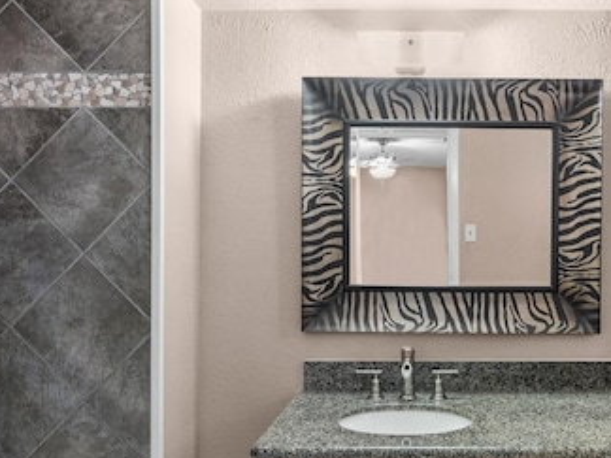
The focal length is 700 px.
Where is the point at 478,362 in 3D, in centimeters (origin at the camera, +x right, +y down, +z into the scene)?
(60, 46, 235)

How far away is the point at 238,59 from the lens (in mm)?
2554

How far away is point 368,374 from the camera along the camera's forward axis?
2.40 m

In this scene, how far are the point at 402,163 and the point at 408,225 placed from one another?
0.22 m

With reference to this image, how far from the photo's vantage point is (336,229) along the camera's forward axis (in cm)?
245

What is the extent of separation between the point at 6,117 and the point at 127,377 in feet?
2.77

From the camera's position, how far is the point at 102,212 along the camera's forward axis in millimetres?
2180

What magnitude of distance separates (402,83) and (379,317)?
0.81 meters

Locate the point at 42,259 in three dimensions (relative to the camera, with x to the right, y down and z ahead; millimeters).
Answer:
(-761, 94, 2203)

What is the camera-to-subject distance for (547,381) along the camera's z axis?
230 cm

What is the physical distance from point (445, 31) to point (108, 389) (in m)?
1.60

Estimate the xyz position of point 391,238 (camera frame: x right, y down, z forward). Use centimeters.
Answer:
(30, 3, 241)

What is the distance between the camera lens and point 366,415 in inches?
84.5

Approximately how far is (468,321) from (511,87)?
0.82 meters

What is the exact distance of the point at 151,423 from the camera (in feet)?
6.97

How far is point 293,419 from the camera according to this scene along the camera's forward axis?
6.71 feet

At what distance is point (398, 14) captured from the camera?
2.48m

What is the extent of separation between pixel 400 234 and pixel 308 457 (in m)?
0.93
